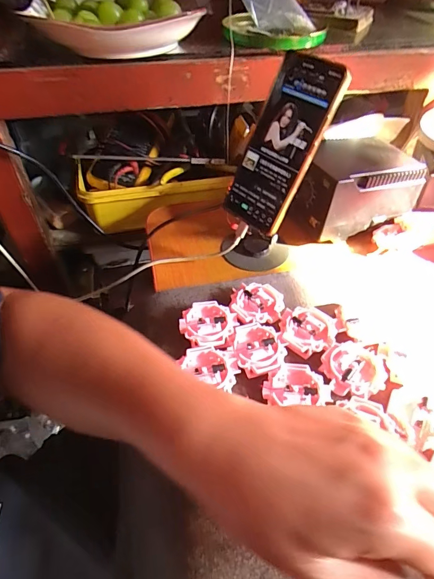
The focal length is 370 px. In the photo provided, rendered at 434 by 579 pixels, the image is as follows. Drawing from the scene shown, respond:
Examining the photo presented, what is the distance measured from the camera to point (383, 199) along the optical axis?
1.488 ft

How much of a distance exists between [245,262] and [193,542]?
0.965 ft

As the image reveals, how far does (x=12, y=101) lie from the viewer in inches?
16.40

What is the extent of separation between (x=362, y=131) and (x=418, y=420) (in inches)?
16.53

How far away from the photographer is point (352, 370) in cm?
31.7

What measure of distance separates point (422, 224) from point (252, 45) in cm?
30.2

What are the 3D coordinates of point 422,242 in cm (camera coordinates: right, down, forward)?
(25.3, -5.8, 45.6)

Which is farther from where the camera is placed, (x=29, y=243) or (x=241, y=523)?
(x=29, y=243)

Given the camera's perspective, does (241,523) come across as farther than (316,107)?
No

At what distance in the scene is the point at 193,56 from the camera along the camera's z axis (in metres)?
0.431

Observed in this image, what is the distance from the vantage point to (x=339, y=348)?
1.100 ft

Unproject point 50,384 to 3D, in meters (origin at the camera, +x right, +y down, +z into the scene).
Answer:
(-0.112, 0.064, 0.248)

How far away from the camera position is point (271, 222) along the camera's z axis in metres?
0.391

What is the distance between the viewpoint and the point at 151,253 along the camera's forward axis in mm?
467

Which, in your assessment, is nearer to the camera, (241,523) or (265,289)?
(241,523)

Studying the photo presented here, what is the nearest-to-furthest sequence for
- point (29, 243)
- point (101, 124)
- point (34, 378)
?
1. point (34, 378)
2. point (29, 243)
3. point (101, 124)

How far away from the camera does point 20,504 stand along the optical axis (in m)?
0.274

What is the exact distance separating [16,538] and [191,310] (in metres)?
0.223

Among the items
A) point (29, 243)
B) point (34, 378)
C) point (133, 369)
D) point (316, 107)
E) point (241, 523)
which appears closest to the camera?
point (241, 523)

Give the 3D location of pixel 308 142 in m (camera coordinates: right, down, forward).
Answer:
(0.089, -0.143, 0.363)

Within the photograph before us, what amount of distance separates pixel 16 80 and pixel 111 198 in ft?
0.564

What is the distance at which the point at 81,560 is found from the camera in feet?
1.018

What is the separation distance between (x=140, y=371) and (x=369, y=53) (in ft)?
1.610
